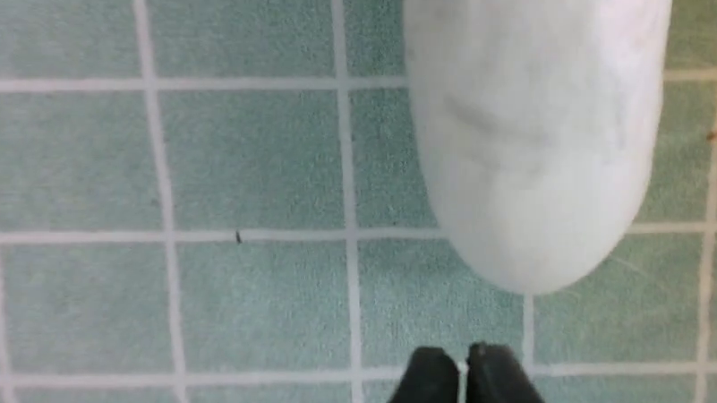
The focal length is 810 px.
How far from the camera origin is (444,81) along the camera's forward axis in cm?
15.0

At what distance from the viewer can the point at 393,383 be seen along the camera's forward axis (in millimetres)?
225

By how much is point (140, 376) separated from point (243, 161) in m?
0.070

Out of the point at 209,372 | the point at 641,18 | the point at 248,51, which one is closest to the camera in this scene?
the point at 641,18

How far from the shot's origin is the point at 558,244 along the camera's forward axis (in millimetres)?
163

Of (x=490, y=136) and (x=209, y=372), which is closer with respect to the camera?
(x=490, y=136)

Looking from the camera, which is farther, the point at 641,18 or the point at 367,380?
the point at 367,380

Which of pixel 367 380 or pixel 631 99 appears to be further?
pixel 367 380

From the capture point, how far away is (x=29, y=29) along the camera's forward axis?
208 mm

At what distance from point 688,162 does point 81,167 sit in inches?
6.12

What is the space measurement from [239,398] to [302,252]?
48 mm

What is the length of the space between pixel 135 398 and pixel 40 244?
0.162ft

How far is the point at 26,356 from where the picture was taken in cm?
23.5

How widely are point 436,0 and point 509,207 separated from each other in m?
0.043

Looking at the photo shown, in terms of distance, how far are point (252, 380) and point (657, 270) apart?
115 millimetres

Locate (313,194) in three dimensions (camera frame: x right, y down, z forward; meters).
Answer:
(-0.011, -0.002, 0.212)

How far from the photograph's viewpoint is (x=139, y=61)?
20.7 centimetres

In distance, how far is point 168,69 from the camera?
207 millimetres

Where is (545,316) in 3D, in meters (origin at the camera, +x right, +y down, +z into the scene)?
(0.050, 0.031, 0.214)

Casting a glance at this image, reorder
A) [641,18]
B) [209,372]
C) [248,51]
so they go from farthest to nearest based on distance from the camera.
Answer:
[209,372] > [248,51] > [641,18]

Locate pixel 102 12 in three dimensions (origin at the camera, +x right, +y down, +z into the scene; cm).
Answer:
(-6.1, -4.6, 20.4)

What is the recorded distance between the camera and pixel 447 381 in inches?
4.00

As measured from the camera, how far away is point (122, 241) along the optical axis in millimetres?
222
